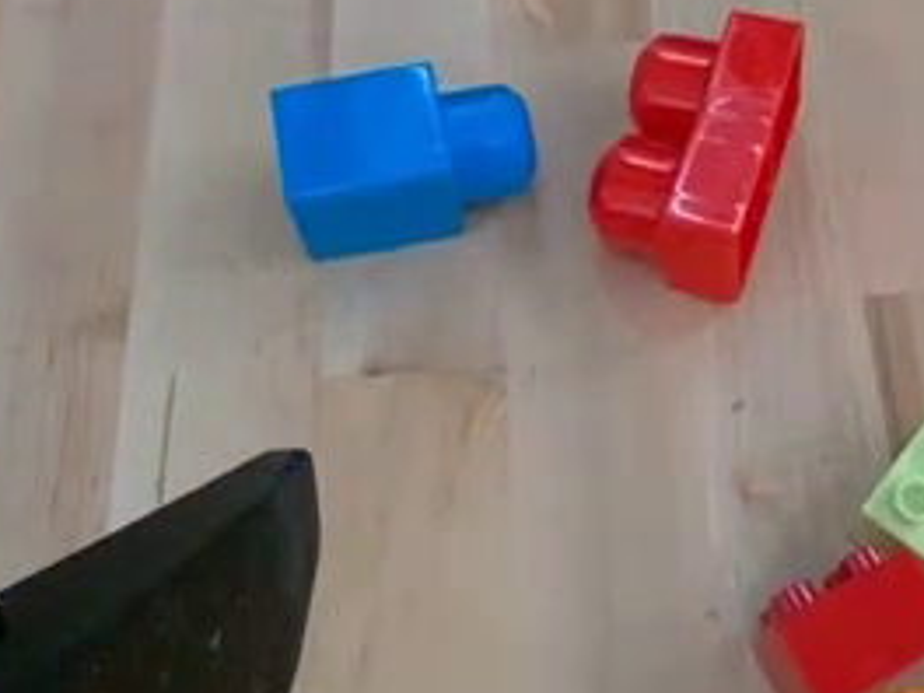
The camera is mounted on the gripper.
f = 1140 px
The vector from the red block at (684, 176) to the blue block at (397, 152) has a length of 6.5 centimetres.
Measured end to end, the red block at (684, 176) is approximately 6.5 centimetres.
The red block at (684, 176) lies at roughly 25.6 centimetres from the camera.
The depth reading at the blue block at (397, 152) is 25.7 centimetres.
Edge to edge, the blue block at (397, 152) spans 5.7 centimetres.
